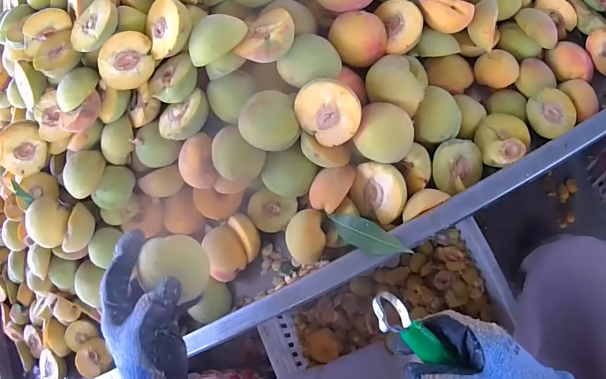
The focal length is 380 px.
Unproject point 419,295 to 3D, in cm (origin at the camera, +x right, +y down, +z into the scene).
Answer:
(18.2, 15.9, 55.4)

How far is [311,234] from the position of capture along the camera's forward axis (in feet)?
1.290

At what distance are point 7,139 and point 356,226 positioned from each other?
0.446m

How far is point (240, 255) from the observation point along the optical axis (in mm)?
421

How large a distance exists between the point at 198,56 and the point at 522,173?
338mm

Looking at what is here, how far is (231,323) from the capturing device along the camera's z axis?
379 mm

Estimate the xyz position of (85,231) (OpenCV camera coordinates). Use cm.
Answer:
(-27.1, 4.5, 41.9)

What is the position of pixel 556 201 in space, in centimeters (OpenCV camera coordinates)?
(57.2, 0.3, 72.1)

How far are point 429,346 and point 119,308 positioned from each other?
0.849 feet

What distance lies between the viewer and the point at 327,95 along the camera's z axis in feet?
1.109

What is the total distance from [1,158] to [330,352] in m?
0.573

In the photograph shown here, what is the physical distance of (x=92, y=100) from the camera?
0.363 meters

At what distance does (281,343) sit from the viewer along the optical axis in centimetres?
56.6

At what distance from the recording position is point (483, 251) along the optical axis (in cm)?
48.4

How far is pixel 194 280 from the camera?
1.012ft

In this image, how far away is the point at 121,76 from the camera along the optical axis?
1.190 ft

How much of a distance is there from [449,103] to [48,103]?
462 mm
